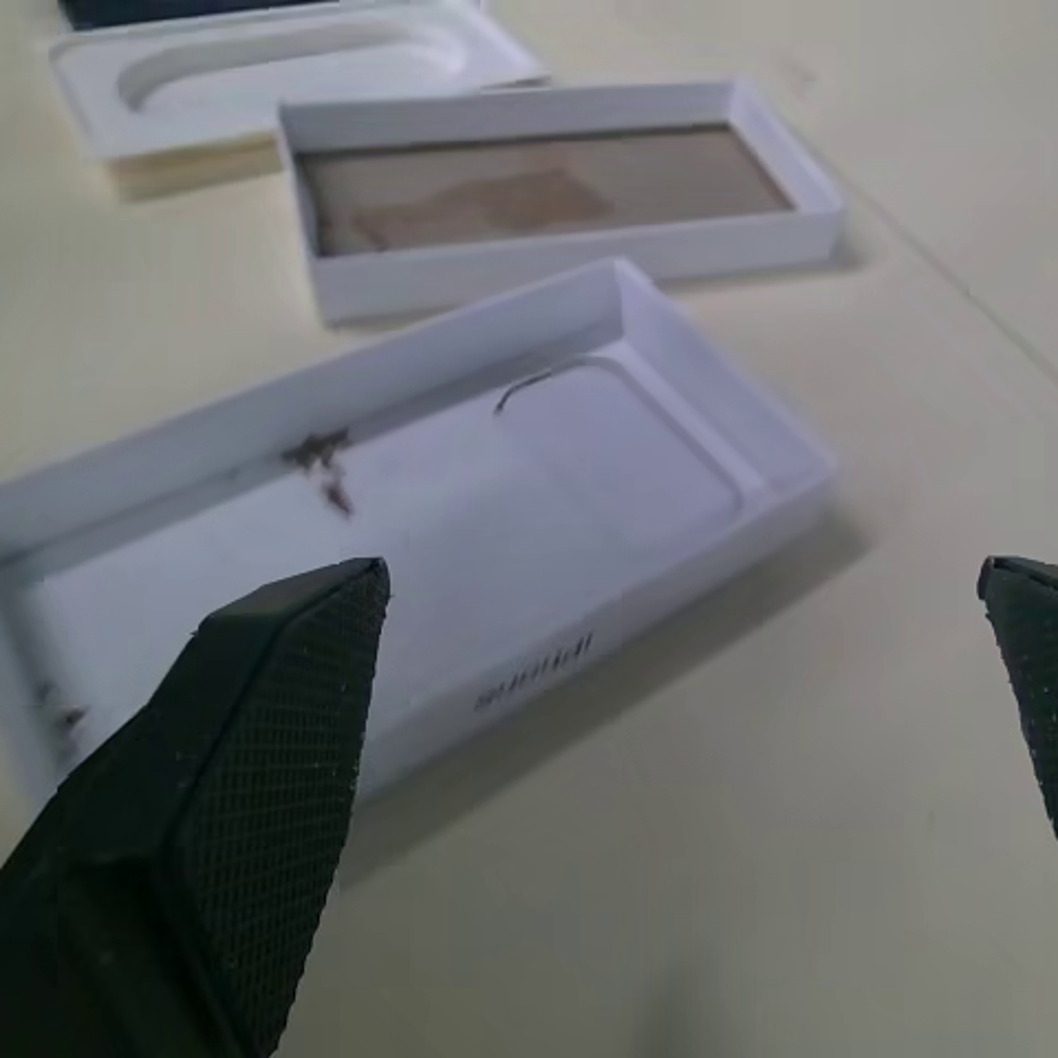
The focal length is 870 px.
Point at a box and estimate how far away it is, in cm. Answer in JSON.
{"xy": [437, 203], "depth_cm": 30.3}
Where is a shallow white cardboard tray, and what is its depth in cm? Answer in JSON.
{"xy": [560, 463], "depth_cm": 23.3}
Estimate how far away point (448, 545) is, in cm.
21.3
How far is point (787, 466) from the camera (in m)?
0.236
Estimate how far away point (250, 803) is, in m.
0.065
